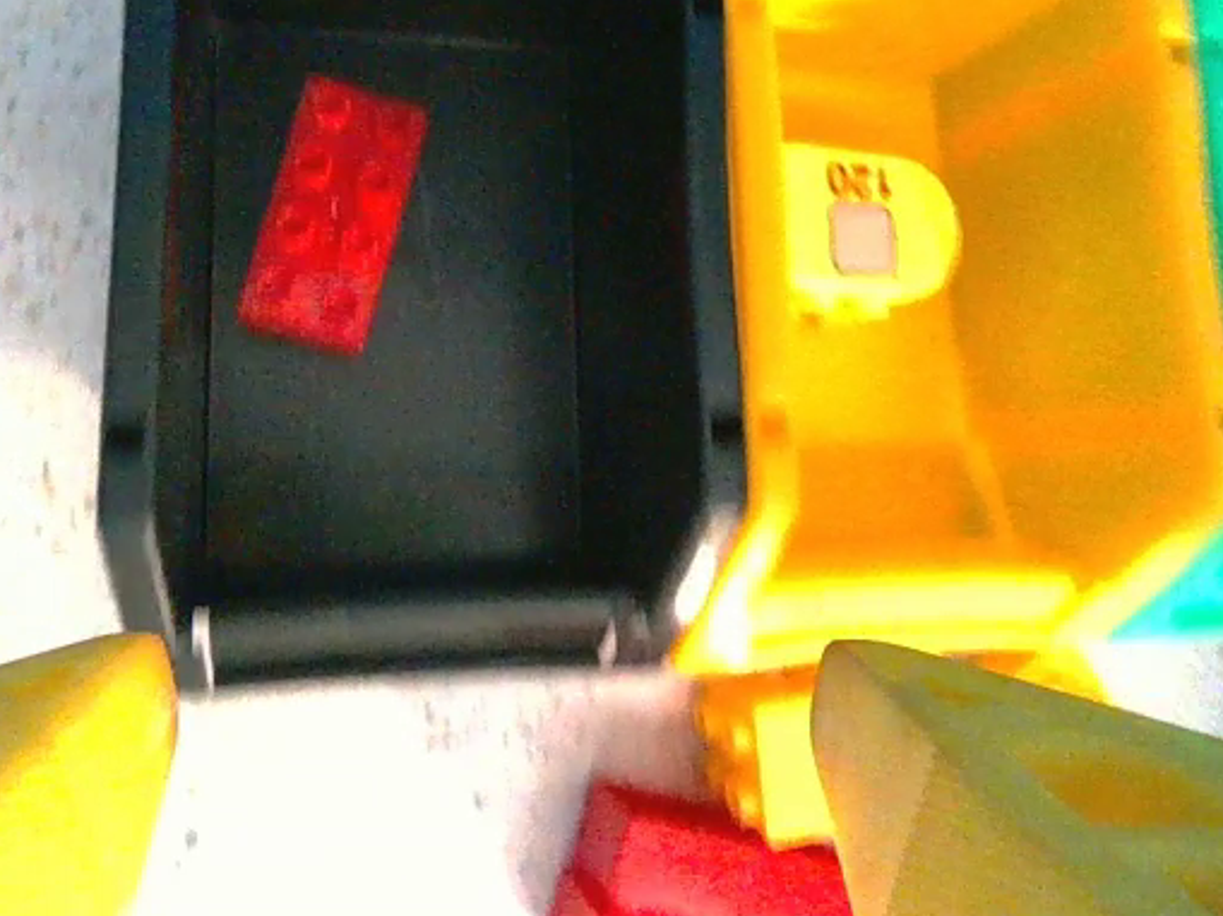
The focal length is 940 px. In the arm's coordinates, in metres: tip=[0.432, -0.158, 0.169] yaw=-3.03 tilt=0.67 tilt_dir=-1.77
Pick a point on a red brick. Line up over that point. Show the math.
Red brick: pixel (335, 217)
Spot straight below the gripper: (367, 584)
Error right in the image ≈ -0.008 m
Error up in the image ≈ 0.086 m
Image right, in the arm's axes = (cos(yaw), sin(yaw)) = (cos(-3.03), sin(-3.03)) = (-0.994, -0.111)
Image up, in the arm's axes = (-sin(yaw), cos(yaw)) = (0.111, -0.994)
Move = error right · image right + error up · image up = -0.008 · (-0.994, -0.111) + 0.086 · (0.111, -0.994) = (0.017, -0.085) m
Target = tip + move = (0.432, -0.158) + (0.017, -0.085) = (0.449, -0.243) m
Distance to move = √(0.017² + (-0.085)²) = 0.087 m
Lined up before moving (within 0.02 m)? 0.087 ≥ 0.02, so no
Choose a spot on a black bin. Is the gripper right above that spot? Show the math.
Black bin: pixel (157, 253)
Spot straight below the gripper: (367, 584)
Error right in the image ≈ -0.043 m
Error up in the image ≈ 0.061 m
Image right, in the arm's axes = (cos(yaw), sin(yaw)) = (cos(-3.03), sin(-3.03)) = (-0.994, -0.111)
Image up, in the arm's axes = (-sin(yaw), cos(yaw)) = (0.111, -0.994)
Move = error right · image right + error up · image up = -0.043 · (-0.994, -0.111) + 0.061 · (0.111, -0.994) = (0.050, -0.056) m
Target = tip + move = (0.432, -0.158) + (0.050, -0.056) = (0.482, -0.214) m
Distance to move = √(0.050² + (-0.056)²) = 0.075 m
Lined up (within 0.02 m)? 0.075 ≥ 0.02, so no
